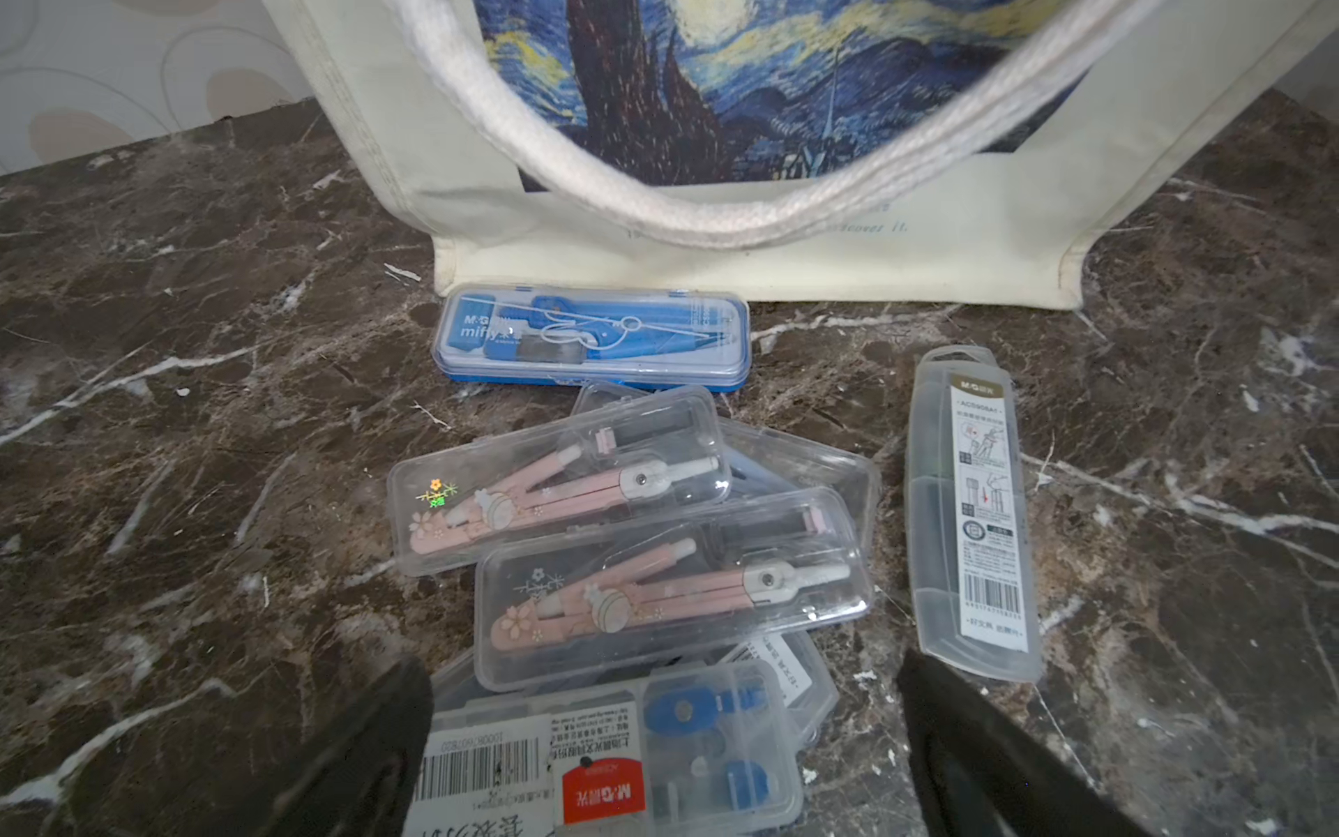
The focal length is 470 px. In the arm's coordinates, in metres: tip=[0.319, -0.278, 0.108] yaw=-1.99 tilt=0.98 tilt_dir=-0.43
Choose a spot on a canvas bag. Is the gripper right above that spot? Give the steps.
Canvas bag: pixel (718, 91)
Spot straight below the gripper: (660, 689)
Offset right in the picture ≈ 0.020 m
Offset up in the picture ≈ 0.184 m
Picture right, in the arm's axes = (cos(yaw), sin(yaw)) = (cos(-1.99), sin(-1.99)) = (-0.407, -0.913)
Picture up, in the arm's axes = (-sin(yaw), cos(yaw)) = (0.913, -0.407)
Move = offset right × picture right + offset up × picture up = 0.020 × (-0.407, -0.913) + 0.184 × (0.913, -0.407) = (0.160, -0.093) m
New position = tip + move = (0.319, -0.278) + (0.160, -0.093) = (0.479, -0.371) m
Distance to move = √(0.160² + (-0.093)²) = 0.185 m
Lined up (within 0.02 m)? 0.185 ≥ 0.02, so no
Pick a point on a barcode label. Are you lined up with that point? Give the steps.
Barcode label: pixel (983, 591)
Spot straight below the gripper: (660, 689)
Offset right in the picture ≈ 0.123 m
Offset up in the picture ≈ 0.031 m
Picture right, in the arm's axes = (cos(yaw), sin(yaw)) = (cos(-1.99), sin(-1.99)) = (-0.407, -0.913)
Picture up, in the arm's axes = (-sin(yaw), cos(yaw)) = (0.913, -0.407)
Move = offset right × picture right + offset up × picture up = 0.123 × (-0.407, -0.913) + 0.031 × (0.913, -0.407) = (-0.022, -0.125) m
New position = tip + move = (0.319, -0.278) + (-0.022, -0.125) = (0.297, -0.403) m
Distance to move = √((-0.022)² + (-0.125)²) = 0.127 m
Lined up (within 0.02 m)? 0.127 ≥ 0.02, so no
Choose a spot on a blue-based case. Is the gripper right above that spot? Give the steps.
Blue-based case: pixel (513, 333)
Spot straight below the gripper: (660, 689)
Offset right in the picture ≈ -0.074 m
Offset up in the picture ≈ 0.147 m
Picture right, in the arm's axes = (cos(yaw), sin(yaw)) = (cos(-1.99), sin(-1.99)) = (-0.407, -0.913)
Picture up, in the arm's axes = (-sin(yaw), cos(yaw)) = (0.913, -0.407)
Move = offset right × picture right + offset up × picture up = -0.074 × (-0.407, -0.913) + 0.147 × (0.913, -0.407) = (0.164, 0.008) m
New position = tip + move = (0.319, -0.278) + (0.164, 0.008) = (0.483, -0.270) m
Distance to move = √(0.164² + 0.008²) = 0.164 m
Lined up (within 0.02 m)? 0.164 ≥ 0.02, so no
